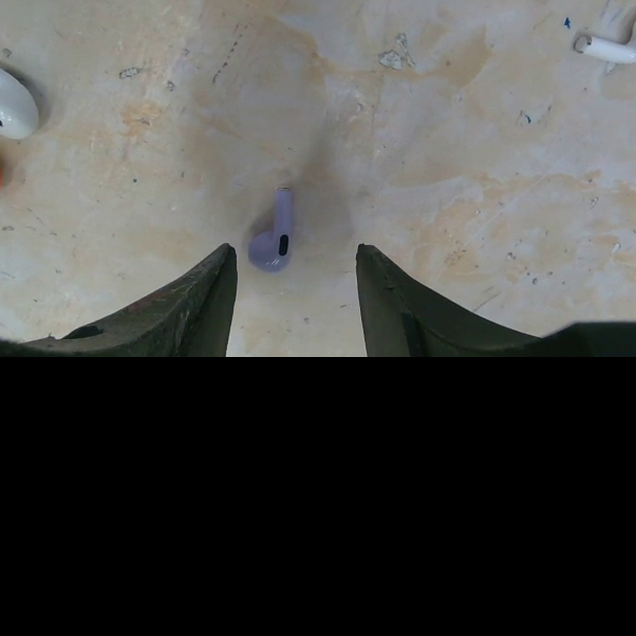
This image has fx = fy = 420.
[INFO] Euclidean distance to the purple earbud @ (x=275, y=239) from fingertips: 1.3 centimeters
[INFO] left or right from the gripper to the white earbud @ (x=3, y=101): left
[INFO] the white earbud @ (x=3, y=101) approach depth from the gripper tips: 1.8 centimeters
